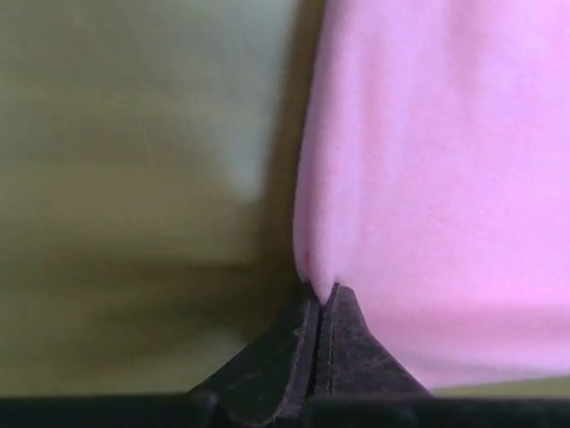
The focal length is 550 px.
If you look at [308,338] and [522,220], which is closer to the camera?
[308,338]

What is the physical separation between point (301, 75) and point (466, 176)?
0.184ft

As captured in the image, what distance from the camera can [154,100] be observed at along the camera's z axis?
0.410 feet

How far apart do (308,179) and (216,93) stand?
0.100 feet

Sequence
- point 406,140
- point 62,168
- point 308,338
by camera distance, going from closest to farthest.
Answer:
point 308,338 < point 62,168 < point 406,140

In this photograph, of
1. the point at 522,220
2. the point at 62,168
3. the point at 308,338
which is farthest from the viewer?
the point at 522,220

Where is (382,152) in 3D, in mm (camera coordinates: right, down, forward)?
(25, -16, 142)

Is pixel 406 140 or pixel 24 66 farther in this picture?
pixel 406 140

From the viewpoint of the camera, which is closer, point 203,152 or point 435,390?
point 203,152

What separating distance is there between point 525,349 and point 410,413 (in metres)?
0.172

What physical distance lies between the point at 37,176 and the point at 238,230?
0.153 ft

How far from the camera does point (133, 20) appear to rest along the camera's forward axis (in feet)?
0.388

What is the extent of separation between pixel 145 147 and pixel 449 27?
0.080 metres

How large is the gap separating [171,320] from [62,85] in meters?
0.062

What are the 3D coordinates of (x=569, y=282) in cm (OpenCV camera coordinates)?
(9.9, 2.4, 18.1)

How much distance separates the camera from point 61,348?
0.137 m

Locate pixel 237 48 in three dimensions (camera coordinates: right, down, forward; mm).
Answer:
(-10, -37, 127)

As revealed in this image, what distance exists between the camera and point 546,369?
19.2 cm

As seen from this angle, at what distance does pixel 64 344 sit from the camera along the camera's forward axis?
0.137m

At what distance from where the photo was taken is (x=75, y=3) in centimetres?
11.4

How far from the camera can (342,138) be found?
13.6 centimetres

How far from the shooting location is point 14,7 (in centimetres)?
11.1

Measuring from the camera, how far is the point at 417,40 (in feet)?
0.444
